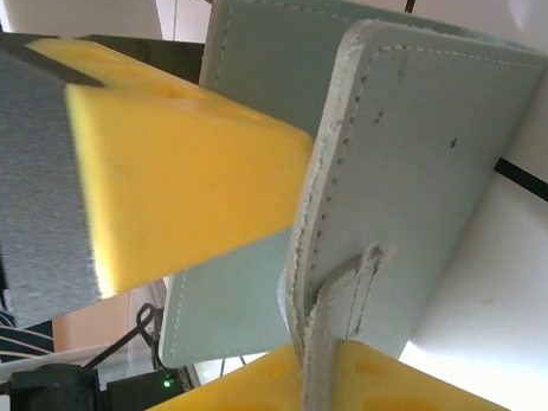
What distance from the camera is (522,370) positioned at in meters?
0.12

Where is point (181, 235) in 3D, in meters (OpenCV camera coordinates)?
(-0.014, 0.005, 0.074)

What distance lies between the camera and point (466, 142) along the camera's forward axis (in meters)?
0.10

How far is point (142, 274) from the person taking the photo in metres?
0.07

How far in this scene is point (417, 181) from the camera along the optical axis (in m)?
0.09

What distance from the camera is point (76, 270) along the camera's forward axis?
8.0 cm

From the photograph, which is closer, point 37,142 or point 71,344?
point 37,142

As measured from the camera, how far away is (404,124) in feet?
0.25

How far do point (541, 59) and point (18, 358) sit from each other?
0.81 meters

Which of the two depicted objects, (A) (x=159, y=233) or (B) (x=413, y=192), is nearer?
(A) (x=159, y=233)

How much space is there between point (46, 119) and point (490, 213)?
107 mm

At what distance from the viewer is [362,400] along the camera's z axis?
6.8 cm

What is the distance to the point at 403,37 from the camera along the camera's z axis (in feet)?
0.21

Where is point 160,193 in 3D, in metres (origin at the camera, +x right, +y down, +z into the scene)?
(-0.017, -0.002, 0.072)

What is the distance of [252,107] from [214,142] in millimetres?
27

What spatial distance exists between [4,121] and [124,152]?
1.11 inches

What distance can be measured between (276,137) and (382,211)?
28 mm

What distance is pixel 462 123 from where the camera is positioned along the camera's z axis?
0.298ft

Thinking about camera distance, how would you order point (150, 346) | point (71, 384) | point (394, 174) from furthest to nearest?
point (150, 346) → point (71, 384) → point (394, 174)

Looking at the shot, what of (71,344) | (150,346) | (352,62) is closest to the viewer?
(352,62)

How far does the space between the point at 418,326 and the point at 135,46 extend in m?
0.12

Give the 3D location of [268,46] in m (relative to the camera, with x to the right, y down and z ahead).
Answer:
(-0.001, -0.031, 0.091)

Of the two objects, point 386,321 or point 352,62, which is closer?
point 352,62
